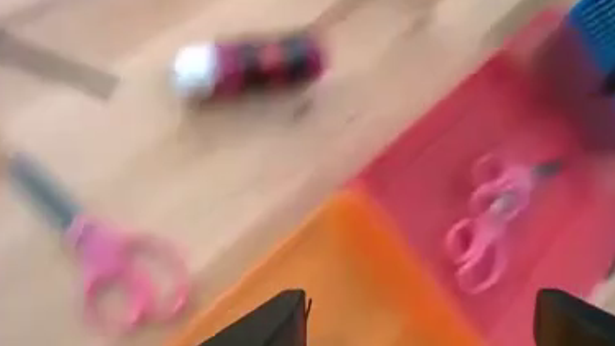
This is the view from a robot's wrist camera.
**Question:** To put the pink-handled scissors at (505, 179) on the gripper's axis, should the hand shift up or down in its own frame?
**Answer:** Down.

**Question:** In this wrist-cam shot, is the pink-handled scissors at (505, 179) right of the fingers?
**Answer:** Yes.

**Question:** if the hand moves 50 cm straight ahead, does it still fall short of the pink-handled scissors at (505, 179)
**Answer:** No.

